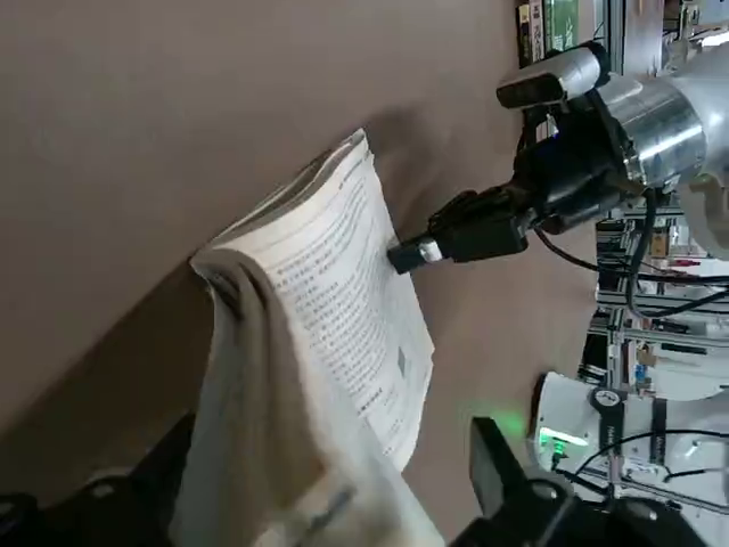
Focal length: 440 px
Find the distance between point (x=467, y=223) and the camera. Answer in a sentence. Answer: It's about 12.9 inches away.
What's the z-distance of point (x=280, y=452) from the camera? Answer in a sentence. Answer: Its depth is about 6.0 inches.
Tell me how far into the scene point (x=304, y=206) sits, measured from the camera. Tell me briefly. Answer: 9.9 inches, roughly.
Can you tell if point (x=490, y=454) is more than 10 inches away from the camera? (yes/no) Answer: no
Which is the more faraway one, point (x=261, y=497) or point (x=549, y=282)? Answer in a sentence. Answer: Point (x=549, y=282) is farther.
Along the viewing direction, how far away is point (x=271, y=352)? Tell me briefly. Answer: Roughly 6.9 inches.
